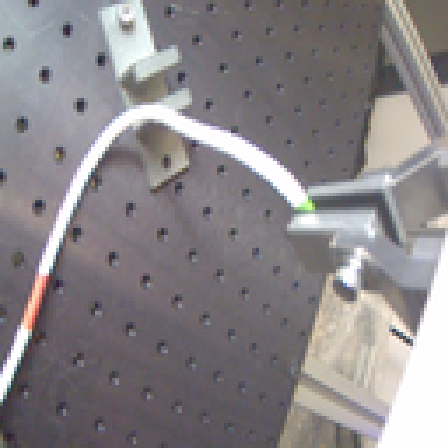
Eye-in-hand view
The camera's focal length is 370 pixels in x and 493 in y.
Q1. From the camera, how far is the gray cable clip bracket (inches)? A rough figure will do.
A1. 7 inches.

